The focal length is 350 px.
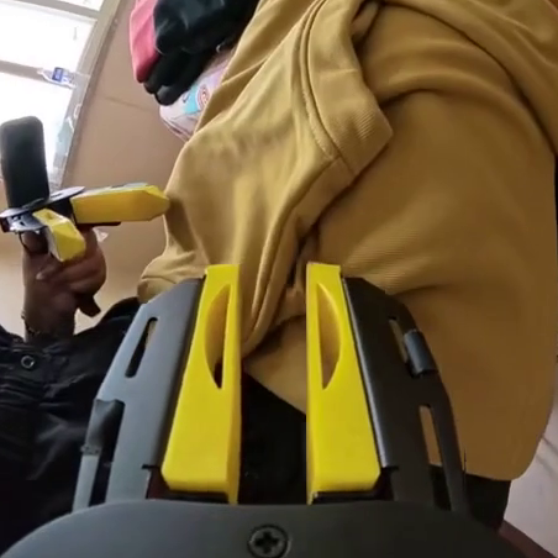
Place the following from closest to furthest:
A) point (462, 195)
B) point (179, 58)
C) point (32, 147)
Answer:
point (462, 195) → point (32, 147) → point (179, 58)

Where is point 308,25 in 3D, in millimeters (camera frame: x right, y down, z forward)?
(20, -164, 190)

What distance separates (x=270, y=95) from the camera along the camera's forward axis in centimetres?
20.5

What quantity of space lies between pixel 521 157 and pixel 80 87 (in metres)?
1.750

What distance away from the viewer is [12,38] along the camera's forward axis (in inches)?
44.37

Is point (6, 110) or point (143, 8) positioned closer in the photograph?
point (143, 8)

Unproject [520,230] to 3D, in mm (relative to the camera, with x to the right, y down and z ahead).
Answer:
(130, -26, 160)

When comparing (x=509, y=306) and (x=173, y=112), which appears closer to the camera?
(x=509, y=306)

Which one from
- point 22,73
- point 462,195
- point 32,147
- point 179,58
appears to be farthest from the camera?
point 22,73

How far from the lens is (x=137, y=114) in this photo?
1428mm

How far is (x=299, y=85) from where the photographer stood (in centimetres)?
18.2

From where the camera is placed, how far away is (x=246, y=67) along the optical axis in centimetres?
27.0

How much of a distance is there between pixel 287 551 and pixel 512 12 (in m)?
0.283

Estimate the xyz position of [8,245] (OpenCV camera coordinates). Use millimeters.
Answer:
(-1246, -157, 1298)

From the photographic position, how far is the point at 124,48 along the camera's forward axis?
128.8 centimetres

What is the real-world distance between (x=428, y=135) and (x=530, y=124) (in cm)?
7.7

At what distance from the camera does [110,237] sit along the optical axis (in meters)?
1.561

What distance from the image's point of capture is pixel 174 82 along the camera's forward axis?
79.5 cm

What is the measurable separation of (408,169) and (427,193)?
0.015 metres

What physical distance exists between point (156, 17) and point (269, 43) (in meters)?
0.528

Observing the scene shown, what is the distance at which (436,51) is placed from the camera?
16.1 centimetres

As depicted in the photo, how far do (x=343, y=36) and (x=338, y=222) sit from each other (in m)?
0.113

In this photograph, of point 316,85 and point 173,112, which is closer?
point 316,85
